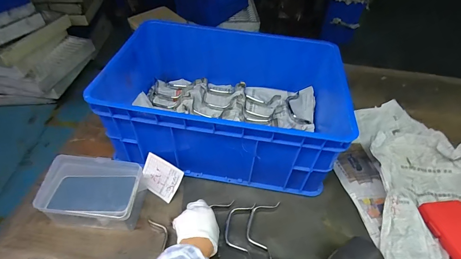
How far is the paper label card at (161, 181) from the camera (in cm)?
59.7
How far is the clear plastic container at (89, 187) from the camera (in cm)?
54.2
